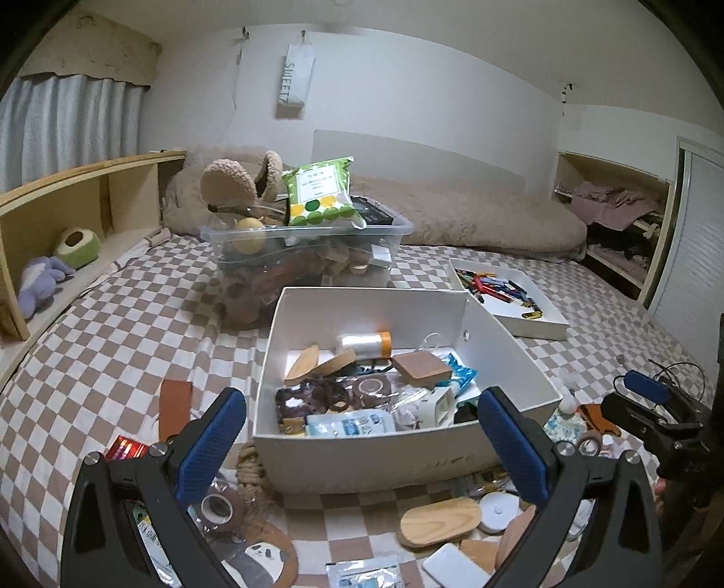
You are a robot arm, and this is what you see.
What depth would a depth sensor at the camera report for the white box @ (x=385, y=448)? Give it in inches. Round it. Say it as you would aloud. eight inches
Which is the far one, the white round disc @ (x=497, y=508) or the surface at (x=553, y=334)? the surface at (x=553, y=334)
How far away from the viewer does the tape roll @ (x=217, y=507) sit? Give it in inches. Round it. Say it as you would aloud. seven inches
